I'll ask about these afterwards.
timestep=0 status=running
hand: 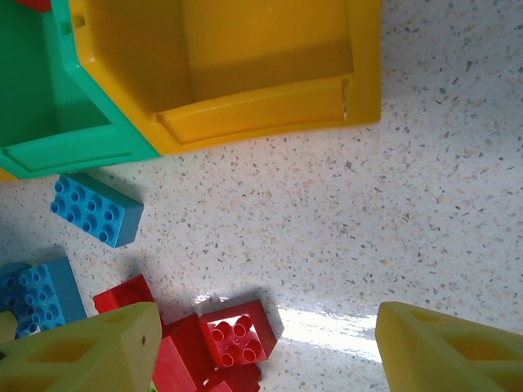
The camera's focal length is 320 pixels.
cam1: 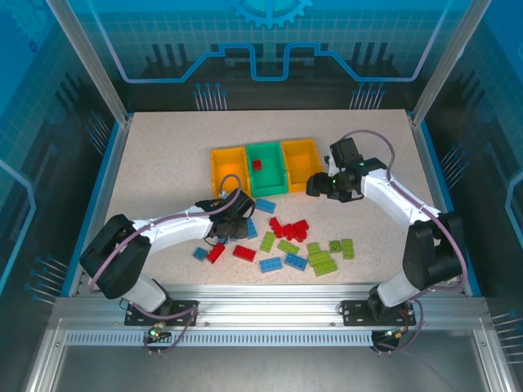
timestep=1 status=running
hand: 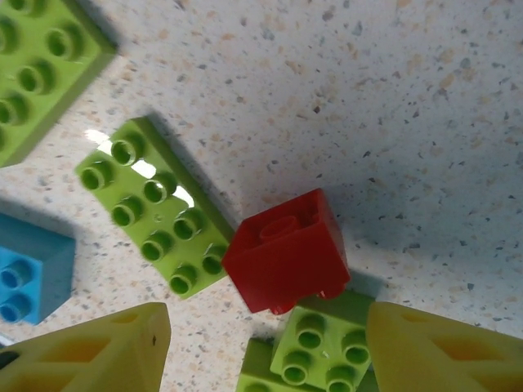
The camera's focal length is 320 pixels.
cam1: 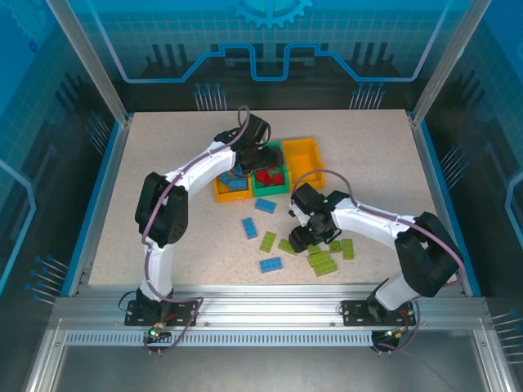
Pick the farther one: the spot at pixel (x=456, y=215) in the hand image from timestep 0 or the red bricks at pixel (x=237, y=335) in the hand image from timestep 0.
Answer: That would be the red bricks at pixel (x=237, y=335) in the hand image from timestep 0.
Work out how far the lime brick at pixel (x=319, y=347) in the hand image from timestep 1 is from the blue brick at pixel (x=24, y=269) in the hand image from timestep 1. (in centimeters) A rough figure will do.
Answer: Somewhere around 11 cm.
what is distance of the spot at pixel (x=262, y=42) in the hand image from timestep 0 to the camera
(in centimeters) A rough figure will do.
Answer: The depth is 19 cm.
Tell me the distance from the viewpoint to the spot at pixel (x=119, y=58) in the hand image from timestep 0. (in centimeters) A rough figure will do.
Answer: It's roughly 14 cm from the lens.
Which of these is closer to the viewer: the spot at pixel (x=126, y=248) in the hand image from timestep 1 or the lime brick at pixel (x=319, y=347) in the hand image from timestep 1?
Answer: The lime brick at pixel (x=319, y=347) in the hand image from timestep 1, by the look of it.
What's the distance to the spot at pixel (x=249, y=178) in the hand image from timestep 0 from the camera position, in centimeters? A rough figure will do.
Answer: About 20 cm.
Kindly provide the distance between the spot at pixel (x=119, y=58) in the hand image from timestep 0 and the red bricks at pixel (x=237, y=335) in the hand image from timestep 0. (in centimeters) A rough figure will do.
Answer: It comes to 16 cm.
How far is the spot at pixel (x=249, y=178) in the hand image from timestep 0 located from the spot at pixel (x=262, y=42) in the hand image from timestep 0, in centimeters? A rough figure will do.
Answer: About 8 cm, straight-line.
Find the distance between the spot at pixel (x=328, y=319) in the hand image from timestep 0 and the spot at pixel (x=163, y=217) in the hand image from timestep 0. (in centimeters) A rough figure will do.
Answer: I'd say 13 cm.
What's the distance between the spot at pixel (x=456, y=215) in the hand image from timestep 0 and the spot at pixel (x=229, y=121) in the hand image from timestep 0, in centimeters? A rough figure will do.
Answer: I'd say 13 cm.
